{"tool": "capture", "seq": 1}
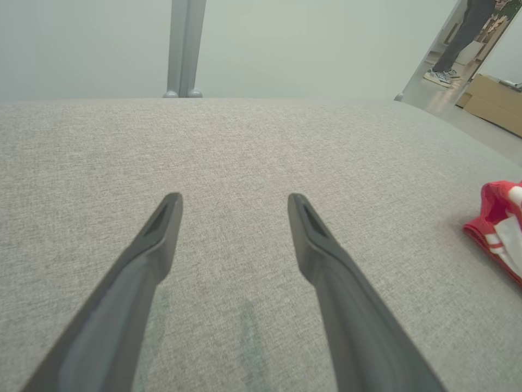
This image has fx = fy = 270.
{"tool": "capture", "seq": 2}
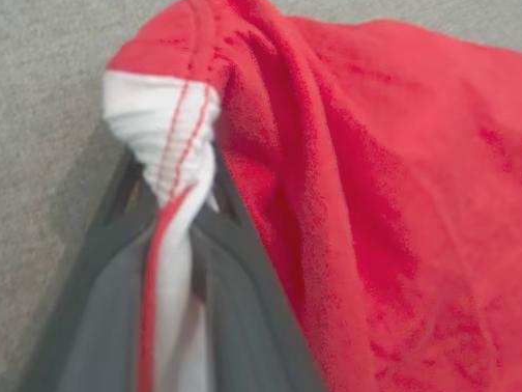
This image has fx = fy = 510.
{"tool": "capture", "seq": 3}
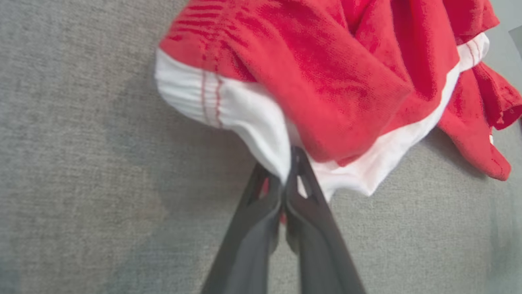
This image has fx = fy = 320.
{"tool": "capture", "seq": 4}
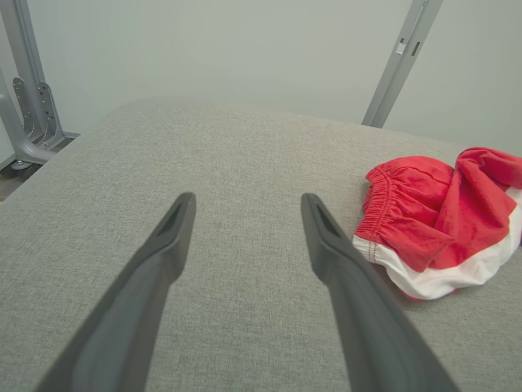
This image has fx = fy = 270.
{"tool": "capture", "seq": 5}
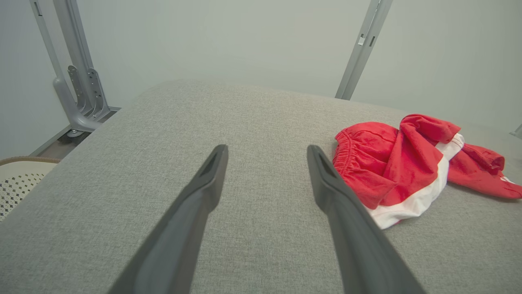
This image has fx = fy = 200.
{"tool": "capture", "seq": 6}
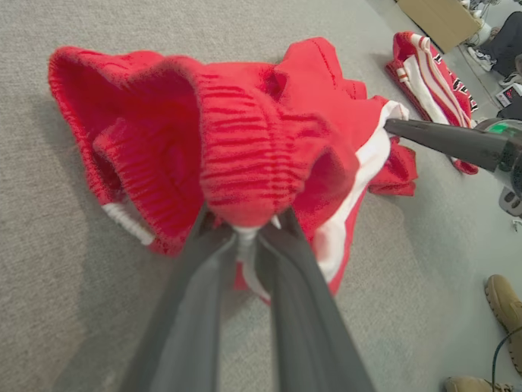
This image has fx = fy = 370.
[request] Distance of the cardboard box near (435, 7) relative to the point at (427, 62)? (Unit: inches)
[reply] 102.4 in
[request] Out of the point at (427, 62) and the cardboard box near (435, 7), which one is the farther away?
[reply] The cardboard box near (435, 7)
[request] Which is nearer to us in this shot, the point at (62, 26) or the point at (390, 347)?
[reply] The point at (62, 26)
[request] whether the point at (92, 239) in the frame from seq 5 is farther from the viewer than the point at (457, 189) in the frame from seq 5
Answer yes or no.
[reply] No
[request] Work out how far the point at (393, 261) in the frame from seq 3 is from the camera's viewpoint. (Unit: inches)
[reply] 7.9 in
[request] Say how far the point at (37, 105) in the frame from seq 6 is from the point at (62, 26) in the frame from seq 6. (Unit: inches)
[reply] 2.2 in
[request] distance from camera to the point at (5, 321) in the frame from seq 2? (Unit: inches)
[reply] 4.7 in
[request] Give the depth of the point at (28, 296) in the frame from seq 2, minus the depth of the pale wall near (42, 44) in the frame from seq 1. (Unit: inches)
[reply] -11.1 in
